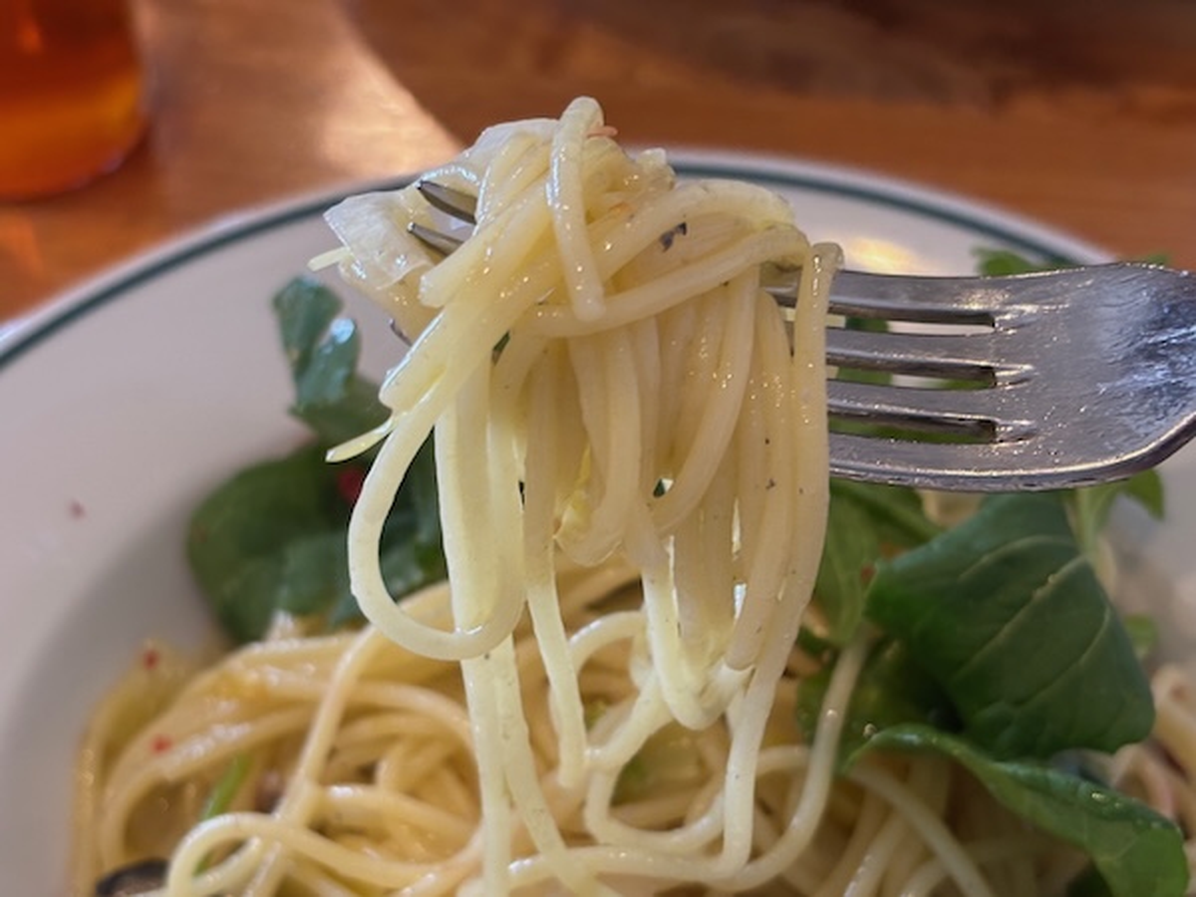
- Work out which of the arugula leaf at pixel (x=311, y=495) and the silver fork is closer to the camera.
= silver fork
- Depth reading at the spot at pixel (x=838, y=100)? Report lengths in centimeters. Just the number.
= 40.7
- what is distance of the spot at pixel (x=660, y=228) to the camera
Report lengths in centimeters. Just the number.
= 18.8
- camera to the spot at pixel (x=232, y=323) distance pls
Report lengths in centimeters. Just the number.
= 31.8
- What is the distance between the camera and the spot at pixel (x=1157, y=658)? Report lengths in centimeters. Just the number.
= 28.0
